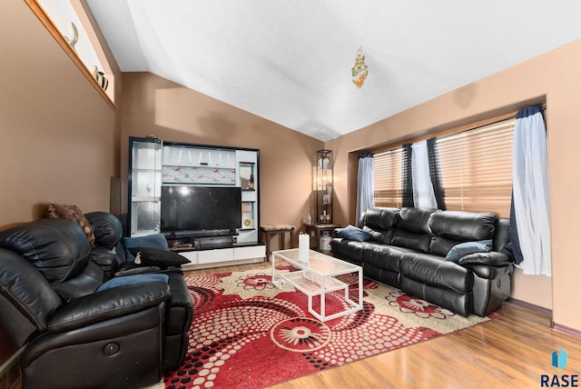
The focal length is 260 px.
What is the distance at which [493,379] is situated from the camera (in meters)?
1.60

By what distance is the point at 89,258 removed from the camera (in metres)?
1.85

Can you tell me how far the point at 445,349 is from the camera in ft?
6.32

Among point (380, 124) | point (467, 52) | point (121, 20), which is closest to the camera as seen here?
point (467, 52)

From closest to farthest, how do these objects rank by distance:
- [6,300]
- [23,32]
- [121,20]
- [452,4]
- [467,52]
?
[6,300] < [23,32] < [452,4] < [467,52] < [121,20]

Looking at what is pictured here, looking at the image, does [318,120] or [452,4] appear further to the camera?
[318,120]

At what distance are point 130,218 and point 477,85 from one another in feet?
16.0

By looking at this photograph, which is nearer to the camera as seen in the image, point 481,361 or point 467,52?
point 481,361

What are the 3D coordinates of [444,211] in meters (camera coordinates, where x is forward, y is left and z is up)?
(3.42, -2.05, -0.22)

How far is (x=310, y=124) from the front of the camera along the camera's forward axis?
16.6 feet

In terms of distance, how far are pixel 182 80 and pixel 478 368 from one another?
5194mm

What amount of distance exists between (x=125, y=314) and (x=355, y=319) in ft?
6.27

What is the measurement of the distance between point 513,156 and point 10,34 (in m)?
4.25

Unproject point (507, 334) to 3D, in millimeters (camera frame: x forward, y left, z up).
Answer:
(2125, -1799, -1160)

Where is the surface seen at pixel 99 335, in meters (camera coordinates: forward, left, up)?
(1.32, 0.99, -0.73)

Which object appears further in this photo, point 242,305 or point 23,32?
point 242,305

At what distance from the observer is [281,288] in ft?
10.6

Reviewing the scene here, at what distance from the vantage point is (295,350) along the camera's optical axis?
1930 millimetres

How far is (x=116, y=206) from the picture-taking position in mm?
3984

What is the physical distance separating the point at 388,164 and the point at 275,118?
2313mm

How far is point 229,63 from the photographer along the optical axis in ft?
11.9

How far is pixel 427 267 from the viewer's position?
8.76ft

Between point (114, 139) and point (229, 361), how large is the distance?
367cm
